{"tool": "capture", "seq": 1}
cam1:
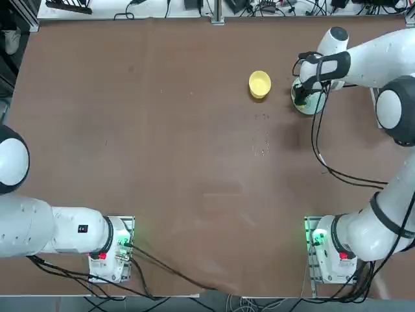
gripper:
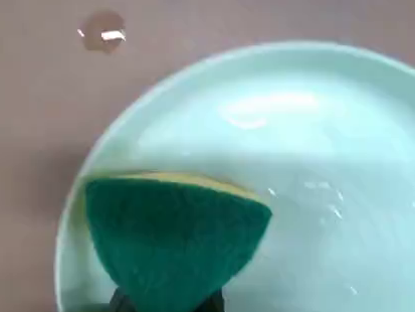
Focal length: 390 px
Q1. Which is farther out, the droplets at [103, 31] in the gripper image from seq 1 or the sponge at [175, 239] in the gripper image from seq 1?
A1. the droplets

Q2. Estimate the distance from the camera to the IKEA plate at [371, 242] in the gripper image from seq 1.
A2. about 162 millimetres

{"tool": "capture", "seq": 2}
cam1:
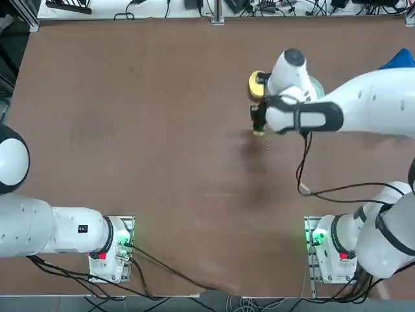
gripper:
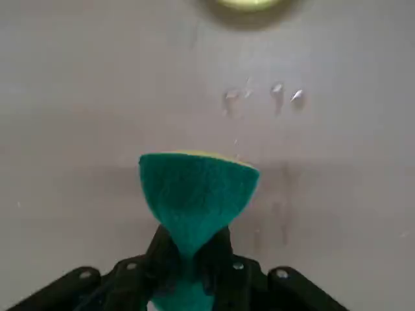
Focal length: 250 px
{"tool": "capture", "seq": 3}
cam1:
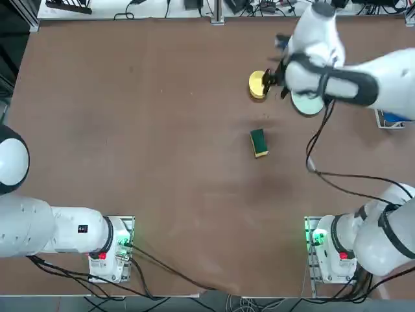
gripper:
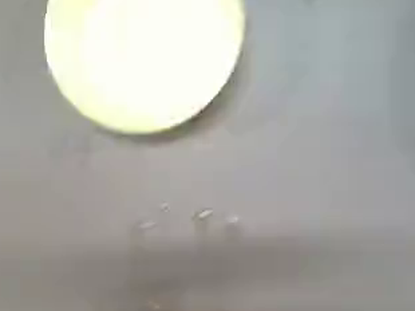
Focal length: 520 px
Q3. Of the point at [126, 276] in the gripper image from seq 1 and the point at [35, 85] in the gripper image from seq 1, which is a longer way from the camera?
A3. the point at [35, 85] in the gripper image from seq 1

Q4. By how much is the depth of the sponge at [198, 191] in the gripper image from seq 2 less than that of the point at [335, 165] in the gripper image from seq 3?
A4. 236 millimetres

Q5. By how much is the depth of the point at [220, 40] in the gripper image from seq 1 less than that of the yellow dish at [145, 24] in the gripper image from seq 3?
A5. 196 millimetres

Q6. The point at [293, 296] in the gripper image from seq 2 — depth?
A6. about 86 millimetres

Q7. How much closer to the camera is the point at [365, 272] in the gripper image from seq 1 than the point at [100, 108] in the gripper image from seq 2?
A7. 101 millimetres

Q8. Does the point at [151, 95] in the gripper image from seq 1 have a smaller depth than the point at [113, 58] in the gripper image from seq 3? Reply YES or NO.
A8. YES

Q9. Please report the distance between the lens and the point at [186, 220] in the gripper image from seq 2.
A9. about 119 millimetres

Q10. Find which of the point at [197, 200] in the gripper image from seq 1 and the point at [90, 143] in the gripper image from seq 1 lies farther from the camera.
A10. the point at [90, 143] in the gripper image from seq 1

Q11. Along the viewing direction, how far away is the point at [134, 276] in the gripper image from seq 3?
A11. about 366 millimetres

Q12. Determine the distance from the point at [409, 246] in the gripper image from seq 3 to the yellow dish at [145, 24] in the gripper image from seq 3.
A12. about 231 millimetres

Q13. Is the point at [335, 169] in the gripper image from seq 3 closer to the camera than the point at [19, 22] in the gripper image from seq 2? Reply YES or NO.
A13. NO

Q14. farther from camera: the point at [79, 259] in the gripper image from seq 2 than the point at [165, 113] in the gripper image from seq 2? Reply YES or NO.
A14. YES

